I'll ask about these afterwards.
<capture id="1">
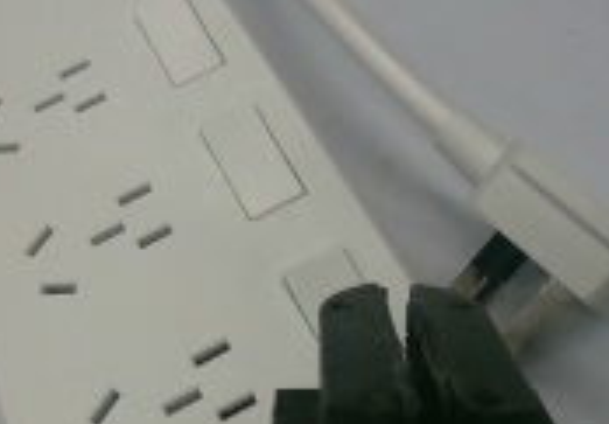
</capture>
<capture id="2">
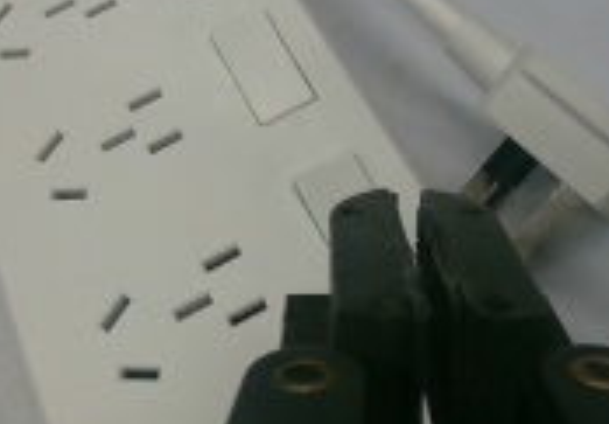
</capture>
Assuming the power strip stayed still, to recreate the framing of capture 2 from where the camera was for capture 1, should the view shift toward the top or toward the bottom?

Toward the bottom.

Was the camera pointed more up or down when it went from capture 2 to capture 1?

Up.

